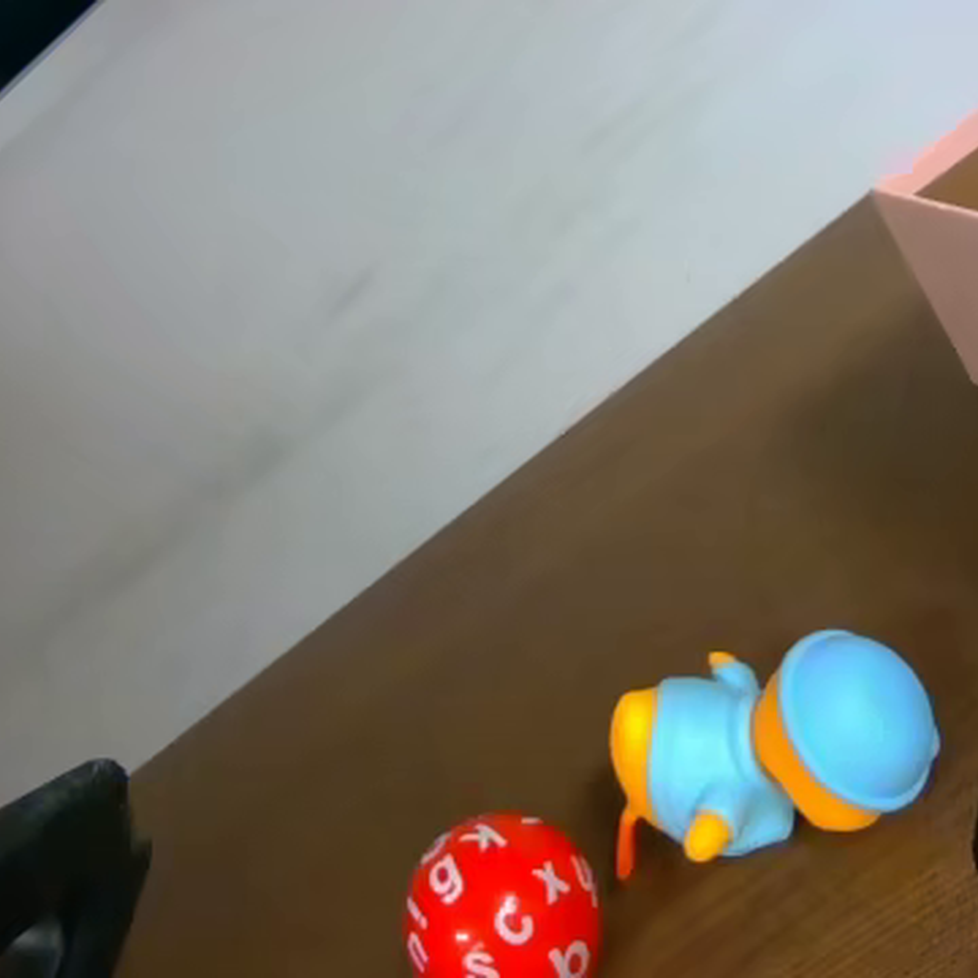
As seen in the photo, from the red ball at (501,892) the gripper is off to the right.
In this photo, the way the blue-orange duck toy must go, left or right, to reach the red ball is left.
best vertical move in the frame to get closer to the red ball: down
